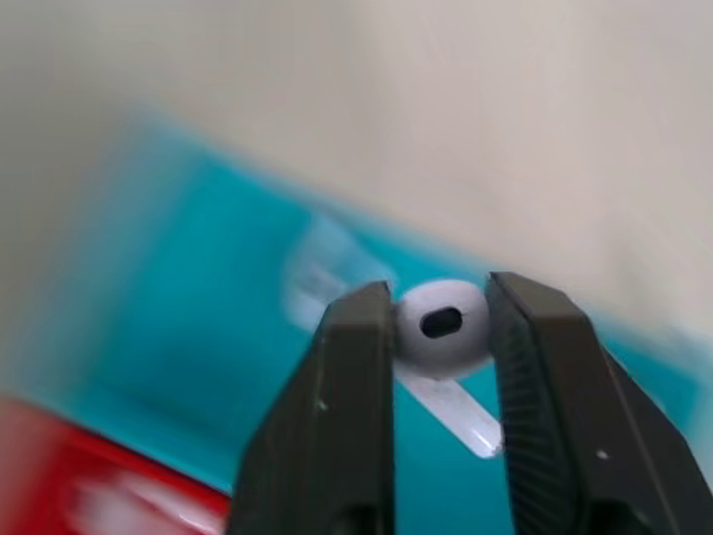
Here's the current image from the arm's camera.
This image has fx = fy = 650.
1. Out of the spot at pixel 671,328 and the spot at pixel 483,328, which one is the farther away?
spot at pixel 671,328
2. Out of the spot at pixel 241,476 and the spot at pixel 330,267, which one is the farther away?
spot at pixel 330,267
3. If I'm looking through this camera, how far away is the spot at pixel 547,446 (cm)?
6.5
